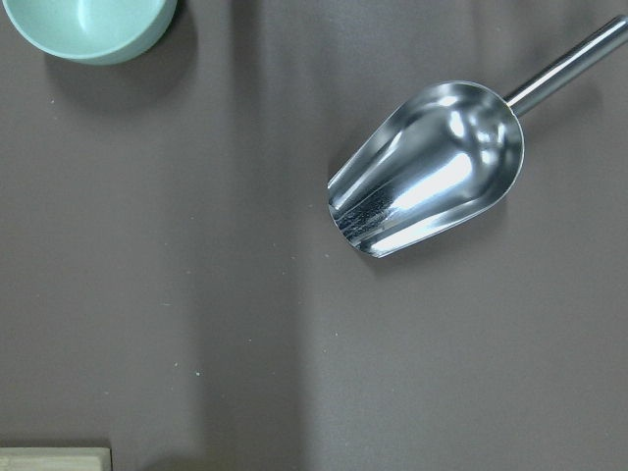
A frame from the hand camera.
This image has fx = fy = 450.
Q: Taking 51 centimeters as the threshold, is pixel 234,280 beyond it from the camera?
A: no
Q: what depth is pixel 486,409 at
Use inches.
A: about 13.7 inches
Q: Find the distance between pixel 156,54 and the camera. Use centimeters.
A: about 38.0 centimeters
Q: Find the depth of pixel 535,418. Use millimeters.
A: about 344 millimeters
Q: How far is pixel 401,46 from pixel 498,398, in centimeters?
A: about 28.6 centimeters
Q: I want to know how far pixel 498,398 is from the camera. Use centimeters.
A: about 34.7 centimeters
